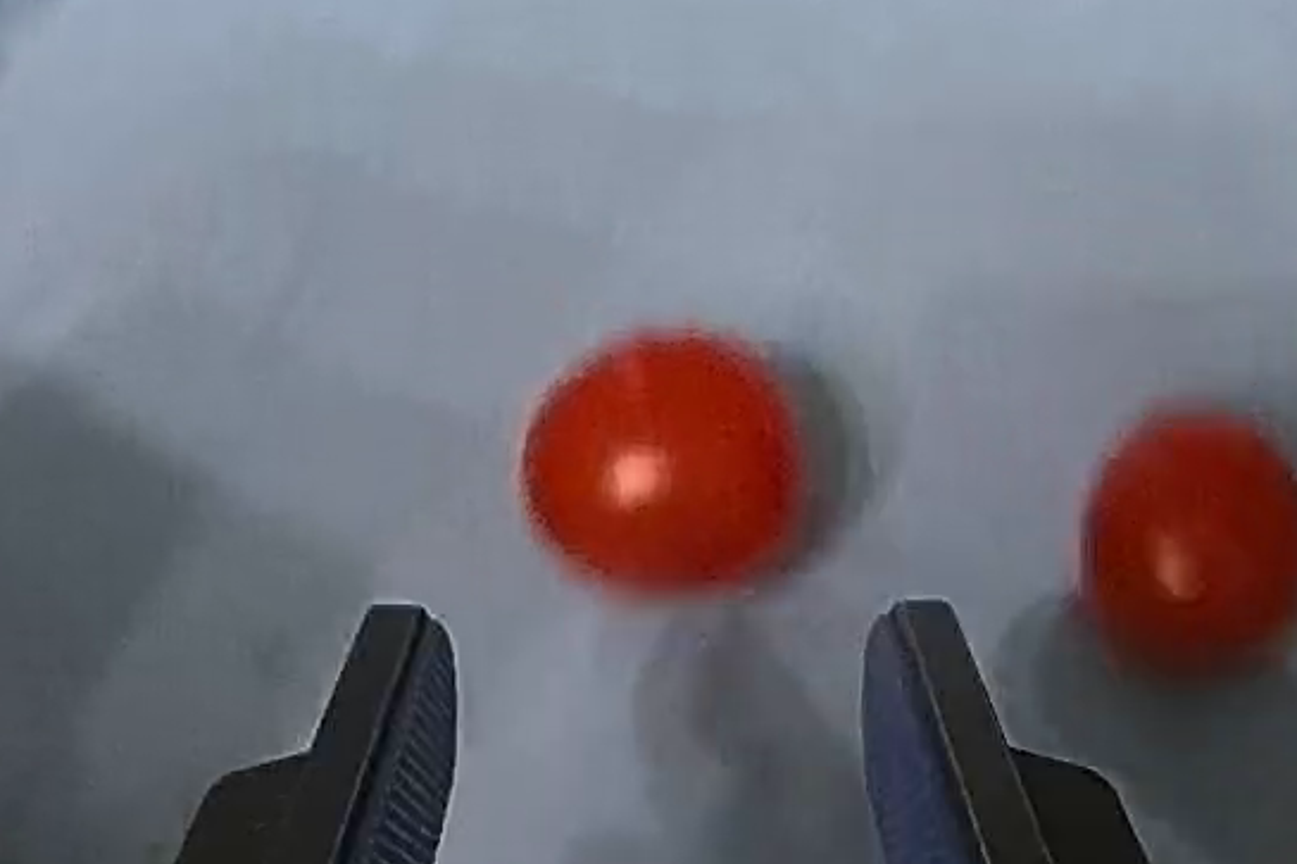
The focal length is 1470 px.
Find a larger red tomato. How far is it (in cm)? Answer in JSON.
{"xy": [658, 465], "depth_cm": 15.5}
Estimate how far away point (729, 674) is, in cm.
16.4
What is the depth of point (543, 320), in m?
0.197
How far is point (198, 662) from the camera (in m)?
0.175
